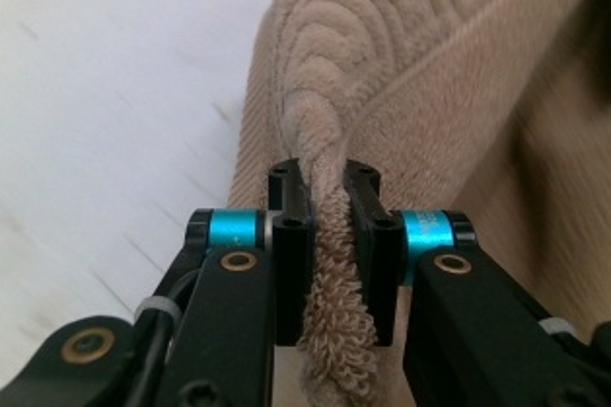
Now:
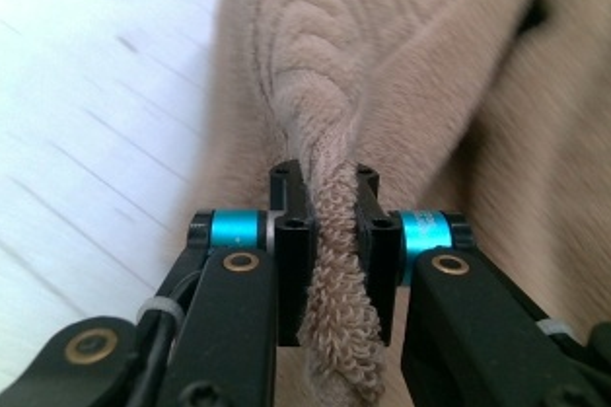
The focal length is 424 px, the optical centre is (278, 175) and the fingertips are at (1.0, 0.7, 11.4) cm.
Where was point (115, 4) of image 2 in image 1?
[212, 75]
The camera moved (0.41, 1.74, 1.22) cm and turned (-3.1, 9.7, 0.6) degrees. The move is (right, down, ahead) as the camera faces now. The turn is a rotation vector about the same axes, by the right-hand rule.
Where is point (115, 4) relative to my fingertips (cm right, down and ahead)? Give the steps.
In image 1: (212, 75)
Lens distortion: small
Corrected for the turn = (212, 75) rotated by (3.1, -9.7, -0.6) degrees = (133, 47)
Shift in y = 47 - 4 = 43 px
Pixels from centre = 47 - 175 = -128 px
Depth = (focal length * move down - pixels from centre * move ahead) / shift = (424 * 1.74 - (-128) * 1.22) / 43 = (737.76 - (-156.16)) / 43 = 893.92 / 43 = 20.8 cm
Right of the camera = (x - centre x) * depth / focal length = (115 - 278) * 20.8 / 424 = -8.0 cm
Down from the camera = (y - centre y) * depth / focal length = (4 - 175) * 20.8 / 424 = -8.4 cm
Offset = (right, down, depth) - fingertips = (-8.0, -8.4, 20.8) - (1.0, 0.7, 11.4) = (-9.0, -9.1, 9.4) cm
Would the fingertips close on that exact spot? no
